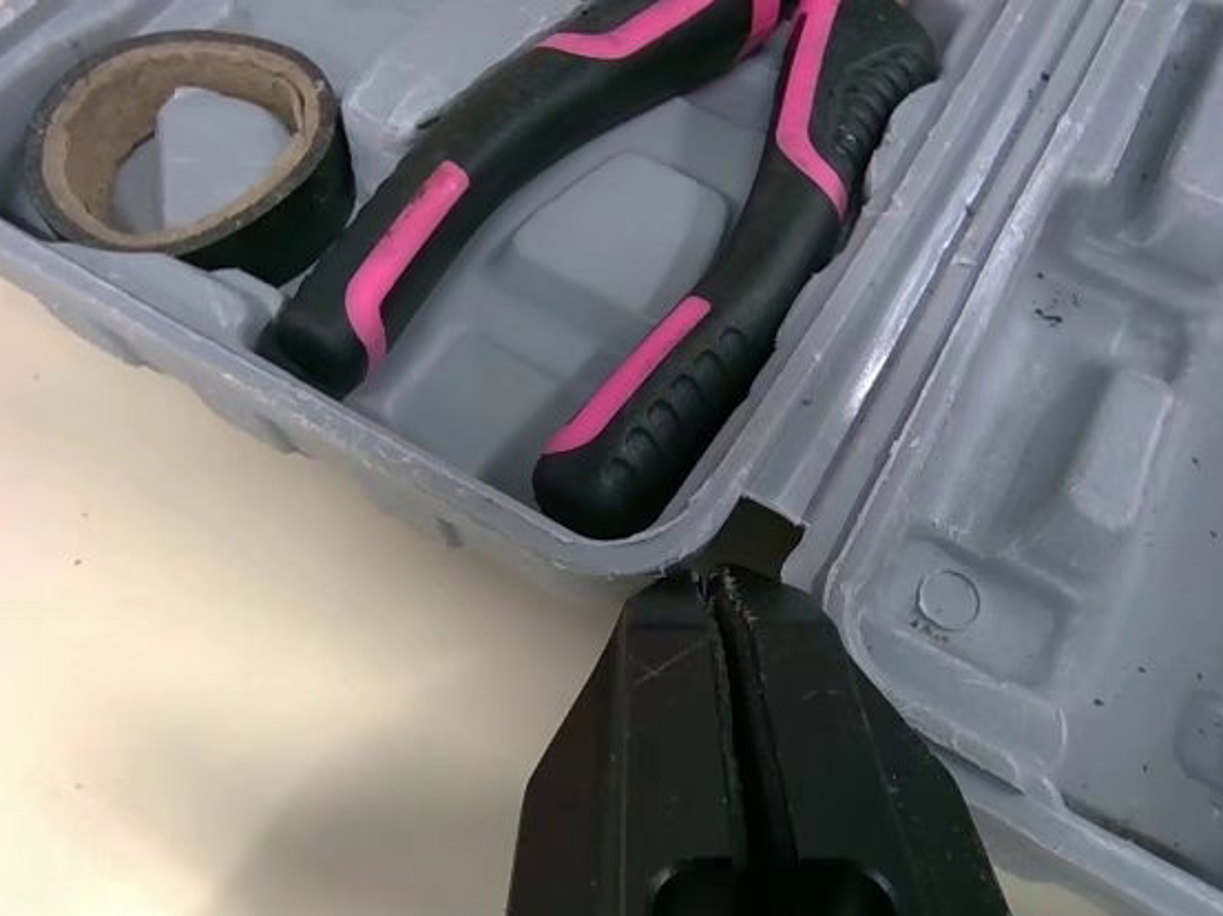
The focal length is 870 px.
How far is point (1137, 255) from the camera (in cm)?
12.4
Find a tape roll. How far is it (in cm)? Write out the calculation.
Pixel: (270, 220)
Edge pixels: (33, 112), (351, 180)
Size in the image = √((351 − 33)² + (180 − 112)²) = 325 px
True size ≈ 4.3 cm
Depth = focal length × true size / size in the image = 870 × 4.3 / 325 = 11.5 cm
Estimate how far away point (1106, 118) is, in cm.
12.1
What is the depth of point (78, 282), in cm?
10.4
